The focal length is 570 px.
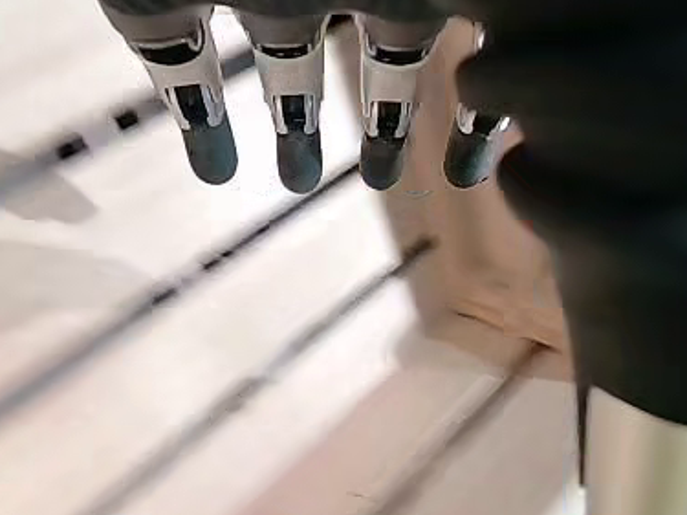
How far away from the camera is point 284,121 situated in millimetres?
162

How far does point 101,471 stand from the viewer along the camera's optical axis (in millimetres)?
238

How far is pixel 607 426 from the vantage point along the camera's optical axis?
0.060 meters

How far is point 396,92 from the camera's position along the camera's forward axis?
15.0 cm

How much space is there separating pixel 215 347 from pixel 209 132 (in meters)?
0.129

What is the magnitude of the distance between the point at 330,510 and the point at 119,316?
5.96 inches

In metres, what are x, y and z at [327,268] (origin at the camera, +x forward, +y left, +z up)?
(0.295, 0.008, -0.006)

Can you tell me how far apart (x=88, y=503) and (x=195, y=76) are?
0.623 feet

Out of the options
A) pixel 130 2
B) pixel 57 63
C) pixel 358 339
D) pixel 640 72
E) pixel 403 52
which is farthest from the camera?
pixel 358 339

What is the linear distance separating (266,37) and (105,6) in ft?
0.134

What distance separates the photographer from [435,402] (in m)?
0.329

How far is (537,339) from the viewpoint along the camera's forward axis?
34.5 cm

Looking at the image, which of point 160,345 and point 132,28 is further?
point 160,345

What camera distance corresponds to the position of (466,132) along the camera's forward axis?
154mm

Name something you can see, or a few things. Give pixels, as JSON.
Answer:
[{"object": "slats", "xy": [74, 371]}]

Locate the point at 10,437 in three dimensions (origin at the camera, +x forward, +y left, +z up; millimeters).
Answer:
(212, 126, -68)

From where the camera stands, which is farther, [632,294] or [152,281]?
[152,281]

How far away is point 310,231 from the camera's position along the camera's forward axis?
0.935 feet
